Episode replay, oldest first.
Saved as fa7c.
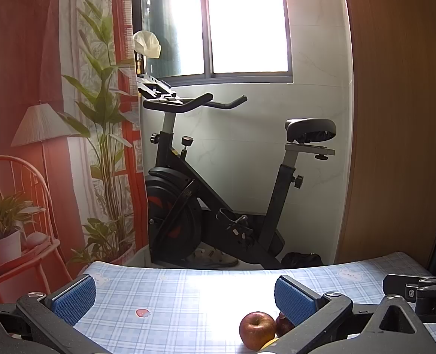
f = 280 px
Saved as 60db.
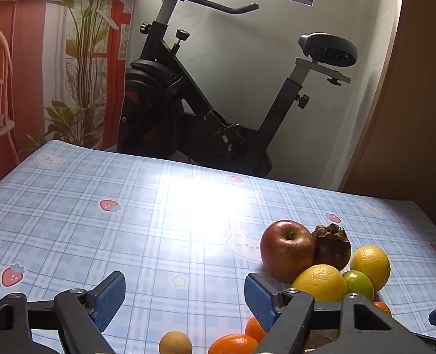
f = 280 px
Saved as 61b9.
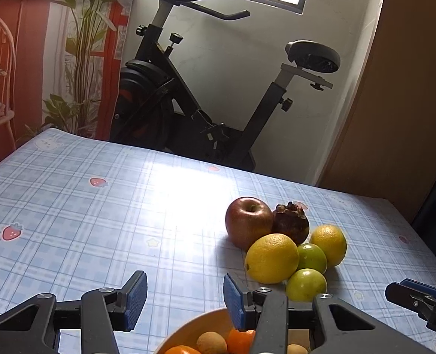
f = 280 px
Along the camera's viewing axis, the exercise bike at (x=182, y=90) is 112.4 centimeters out.
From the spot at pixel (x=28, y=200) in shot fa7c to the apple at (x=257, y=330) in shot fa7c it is 76.4 centimeters.
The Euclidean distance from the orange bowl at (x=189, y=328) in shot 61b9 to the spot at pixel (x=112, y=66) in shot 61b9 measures 106.1 centimeters.
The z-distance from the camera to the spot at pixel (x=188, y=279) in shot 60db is 27.0 centimeters.
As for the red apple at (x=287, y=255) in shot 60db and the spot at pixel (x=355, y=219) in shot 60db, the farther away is the spot at pixel (x=355, y=219) in shot 60db.
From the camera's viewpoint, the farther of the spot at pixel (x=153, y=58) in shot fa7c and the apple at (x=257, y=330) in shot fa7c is the spot at pixel (x=153, y=58) in shot fa7c.
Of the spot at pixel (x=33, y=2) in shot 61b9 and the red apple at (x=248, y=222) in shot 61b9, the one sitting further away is the spot at pixel (x=33, y=2) in shot 61b9.
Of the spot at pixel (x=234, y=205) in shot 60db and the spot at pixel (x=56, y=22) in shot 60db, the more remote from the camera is the spot at pixel (x=56, y=22) in shot 60db.
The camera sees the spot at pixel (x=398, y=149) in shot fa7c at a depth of 63.8 centimeters.
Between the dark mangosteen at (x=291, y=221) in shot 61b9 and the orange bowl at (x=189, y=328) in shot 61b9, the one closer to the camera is the orange bowl.
